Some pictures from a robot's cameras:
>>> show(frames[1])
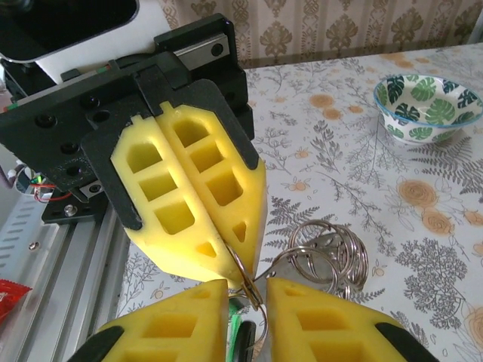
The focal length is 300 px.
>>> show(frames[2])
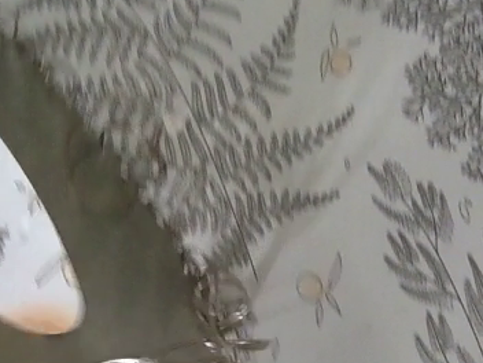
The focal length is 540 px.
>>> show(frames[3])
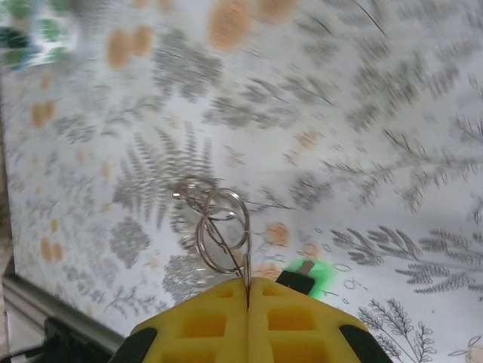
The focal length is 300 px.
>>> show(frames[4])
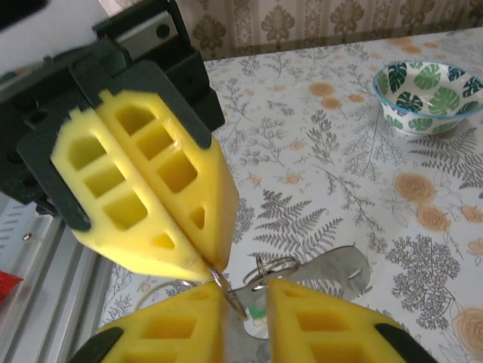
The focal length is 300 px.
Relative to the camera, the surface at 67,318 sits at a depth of 26.2 centimetres.
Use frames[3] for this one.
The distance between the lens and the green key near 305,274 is 20.1 centimetres.
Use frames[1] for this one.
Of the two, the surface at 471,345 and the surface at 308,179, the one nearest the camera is the surface at 471,345.
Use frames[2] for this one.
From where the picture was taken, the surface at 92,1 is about 18.5 centimetres away.
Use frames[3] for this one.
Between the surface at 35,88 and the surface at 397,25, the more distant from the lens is the surface at 35,88.
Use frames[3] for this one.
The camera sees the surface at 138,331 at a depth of 6.3 centimetres.
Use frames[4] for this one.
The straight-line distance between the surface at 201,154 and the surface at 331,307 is 5.6 centimetres.
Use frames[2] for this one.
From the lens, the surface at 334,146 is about 17.4 centimetres away.
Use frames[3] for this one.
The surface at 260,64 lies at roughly 20.9 centimetres from the camera.
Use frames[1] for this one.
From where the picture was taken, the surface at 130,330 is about 6.3 centimetres away.
